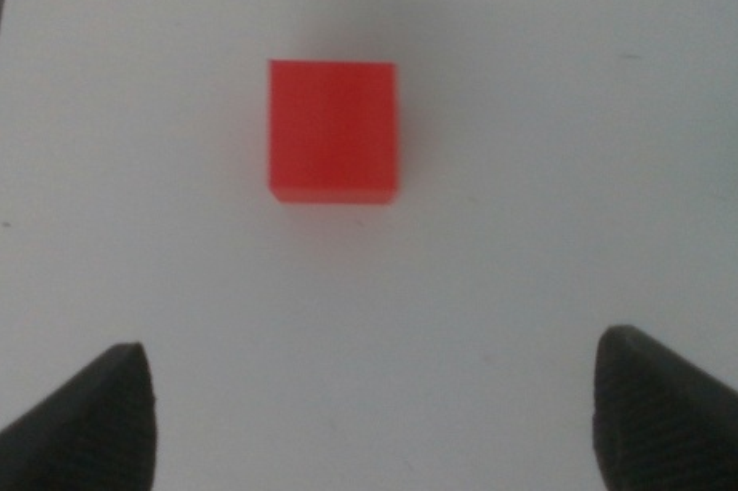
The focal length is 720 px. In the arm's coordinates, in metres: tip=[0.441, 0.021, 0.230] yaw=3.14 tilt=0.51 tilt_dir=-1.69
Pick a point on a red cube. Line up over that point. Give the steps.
Red cube: pixel (332, 130)
Spot straight below the gripper: (342, 341)
Gap right in the picture ≈ -0.003 m
Gap up in the picture ≈ 0.082 m
Picture right, in the arm's axes = (cos(yaw), sin(yaw)) = (cos(3.14), sin(3.14)) = (-1.000, 0.002)
Picture up, in the arm's axes = (-sin(yaw), cos(yaw)) = (-0.002, -1.000)
Move = gap right · picture right + gap up · picture up = -0.003 · (-1.000, 0.002) + 0.082 · (-0.002, -1.000) = (0.003, -0.082) m
Goal = tip + move = (0.441, 0.021) + (0.003, -0.082) = (0.444, -0.061) m
Length of the move = √(0.003² + (-0.082)²) = 0.082 m
Lined up before the move (within 0.02 m)? 0.082 ≥ 0.02, so no
